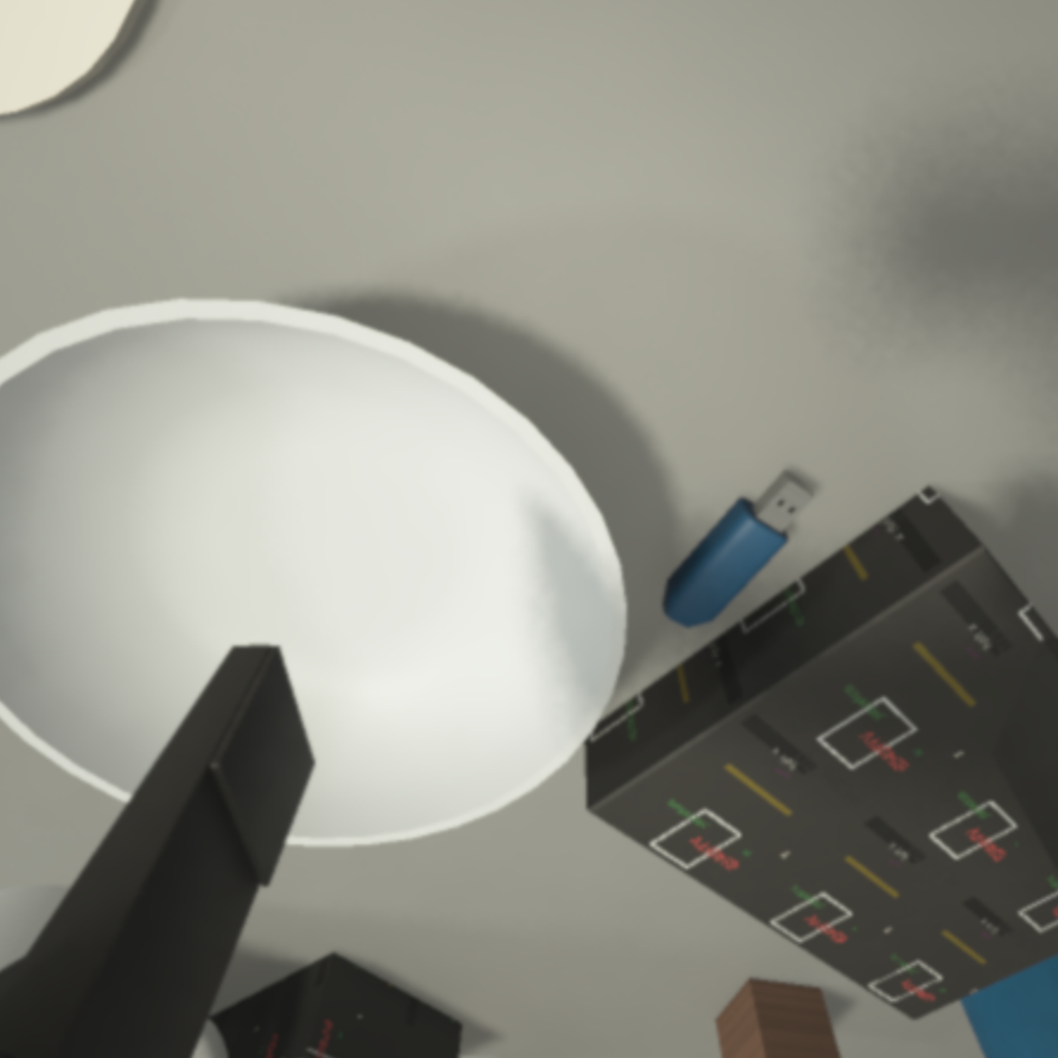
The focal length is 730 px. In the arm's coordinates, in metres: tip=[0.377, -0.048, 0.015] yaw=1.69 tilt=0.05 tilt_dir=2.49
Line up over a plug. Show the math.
Plug: pixel (734, 551)
Where the gripper would land: (619, 443)
Error right in the picture ≈ 0.027 m
Error up in the picture ≈ -0.022 m
Picture right, in the arm's axes = (cos(yaw), sin(yaw)) = (cos(1.69), sin(1.69)) = (-0.119, 0.993)
Picture up, in the arm's axes = (-sin(yaw), cos(yaw)) = (-0.993, -0.119)
Move = error right · picture right + error up · picture up = 0.027 · (-0.119, 0.993) + (-0.022) · (-0.993, -0.119) = (0.019, 0.029) m
Goal = tip + move = (0.377, -0.048) + (0.019, 0.029) = (0.396, -0.019) m
Distance to move = √(0.019² + 0.029²) = 0.035 m
Lined up before moving (within 0.02 m)? 0.035 ≥ 0.02, so no
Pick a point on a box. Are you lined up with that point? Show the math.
Box: pixel (857, 767)
Where the gripper would land: (619, 443)
Error right in the picture ≈ 0.061 m
Error up in the picture ≈ -0.081 m
Picture right, in the arm's axes = (cos(yaw), sin(yaw)) = (cos(1.69), sin(1.69)) = (-0.119, 0.993)
Picture up, in the arm's axes = (-sin(yaw), cos(yaw)) = (-0.993, -0.119)
Move = error right · picture right + error up · picture up = 0.061 · (-0.119, 0.993) + (-0.081) · (-0.993, -0.119) = (0.073, 0.070) m
Goal = tip + move = (0.377, -0.048) + (0.073, 0.070) = (0.450, 0.022) m
Distance to move = √(0.073² + 0.070²) = 0.101 m
Lined up (within 0.02 m)? 0.101 ≥ 0.02, so no
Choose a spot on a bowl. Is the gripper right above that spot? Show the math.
Bowl: pixel (269, 527)
Where the gripper would land: (619, 443)
Error right in the picture ≈ -0.084 m
Error up in the picture ≈ -0.018 m
Picture right, in the arm's axes = (cos(yaw), sin(yaw)) = (cos(1.69), sin(1.69)) = (-0.119, 0.993)
Picture up, in the arm's axes = (-sin(yaw), cos(yaw)) = (-0.993, -0.119)
Move = error right · picture right + error up · picture up = -0.084 · (-0.119, 0.993) + (-0.018) · (-0.993, -0.119) = (0.028, -0.081) m
Goal = tip + move = (0.377, -0.048) + (0.028, -0.081) = (0.405, -0.129) m
Distance to move = √(0.028² + (-0.081)²) = 0.086 m
Lined up (within 0.02 m)? 0.086 ≥ 0.02, so no
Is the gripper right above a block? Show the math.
Block: pixel (779, 1033)
Where the gripper would land: (619, 443)
Error right in the picture ≈ 0.063 m
Error up in the picture ≈ -0.240 m
Picture right, in the arm's axes = (cos(yaw), sin(yaw)) = (cos(1.69), sin(1.69)) = (-0.119, 0.993)
Picture up, in the arm's axes = (-sin(yaw), cos(yaw)) = (-0.993, -0.119)
Move = error right · picture right + error up · picture up = 0.063 · (-0.119, 0.993) + (-0.240) · (-0.993, -0.119) = (0.231, 0.091) m
Goal = tip + move = (0.377, -0.048) + (0.231, 0.091) = (0.608, 0.043) m
Distance to move = √(0.231² + 0.091²) = 0.248 m
Lined up (within 0.02 m)? 0.248 ≥ 0.02, so no
